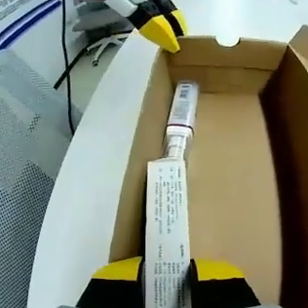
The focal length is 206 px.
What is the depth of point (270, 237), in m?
0.169
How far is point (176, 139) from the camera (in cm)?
20.5
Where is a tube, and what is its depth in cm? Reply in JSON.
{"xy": [183, 107], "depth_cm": 22.2}
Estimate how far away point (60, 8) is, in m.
1.390
